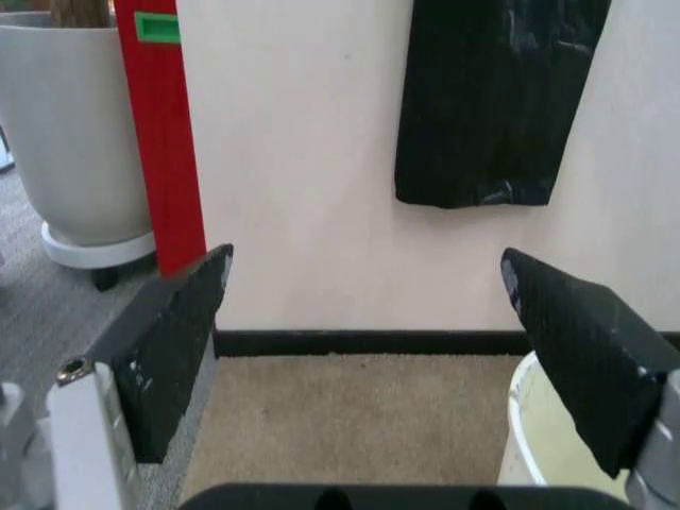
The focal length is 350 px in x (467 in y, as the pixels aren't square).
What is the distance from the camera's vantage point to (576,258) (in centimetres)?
75.4

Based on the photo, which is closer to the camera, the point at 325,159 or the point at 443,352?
the point at 325,159

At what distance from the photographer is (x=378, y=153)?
64.9cm

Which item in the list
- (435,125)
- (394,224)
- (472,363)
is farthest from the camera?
(472,363)

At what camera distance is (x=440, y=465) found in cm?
64.5

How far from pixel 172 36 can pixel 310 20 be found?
314mm

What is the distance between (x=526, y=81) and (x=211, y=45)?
20.66 inches

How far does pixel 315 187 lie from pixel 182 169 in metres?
0.326

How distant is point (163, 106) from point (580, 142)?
33.23 inches

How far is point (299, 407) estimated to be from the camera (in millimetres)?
719

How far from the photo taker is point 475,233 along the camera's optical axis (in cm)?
72.2

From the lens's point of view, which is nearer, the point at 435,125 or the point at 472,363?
the point at 435,125

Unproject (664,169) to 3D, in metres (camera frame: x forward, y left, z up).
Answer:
(0.683, -0.651, 0.130)

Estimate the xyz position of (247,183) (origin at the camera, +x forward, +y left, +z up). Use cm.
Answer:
(66.0, 17.6, 10.6)

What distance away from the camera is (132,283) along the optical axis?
3.221ft

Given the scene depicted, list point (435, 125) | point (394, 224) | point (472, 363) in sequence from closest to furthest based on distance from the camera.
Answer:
point (435, 125) → point (394, 224) → point (472, 363)

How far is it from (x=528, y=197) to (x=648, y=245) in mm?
325

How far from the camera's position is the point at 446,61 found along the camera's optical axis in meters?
0.550

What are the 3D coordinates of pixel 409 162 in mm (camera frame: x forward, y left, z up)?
(619, -128, 127)

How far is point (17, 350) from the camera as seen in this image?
30.82 inches

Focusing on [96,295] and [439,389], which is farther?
[96,295]

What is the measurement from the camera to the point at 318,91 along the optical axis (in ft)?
1.979

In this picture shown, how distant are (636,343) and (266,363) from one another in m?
0.772
